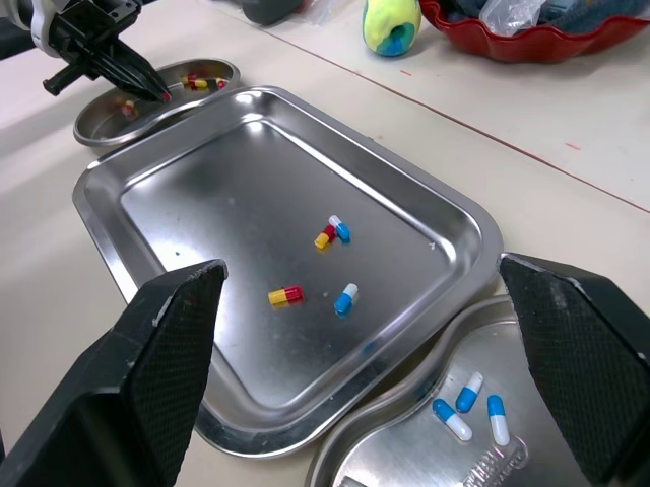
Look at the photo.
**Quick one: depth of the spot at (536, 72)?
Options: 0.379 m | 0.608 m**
0.379 m

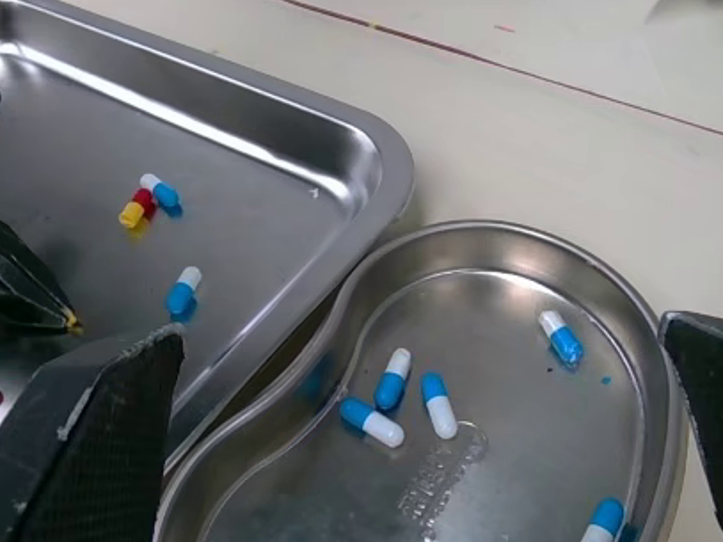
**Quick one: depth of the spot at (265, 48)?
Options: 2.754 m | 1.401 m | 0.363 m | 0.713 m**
0.363 m

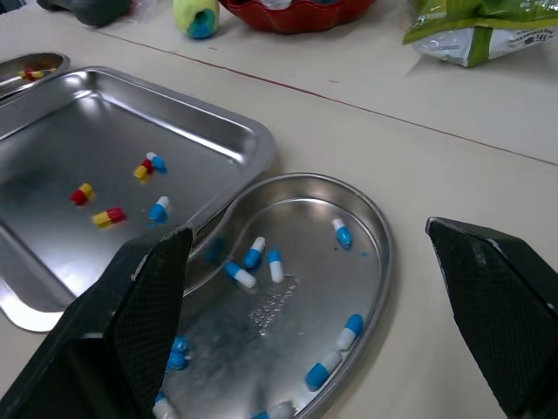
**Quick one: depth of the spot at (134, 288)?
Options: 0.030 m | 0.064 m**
0.064 m

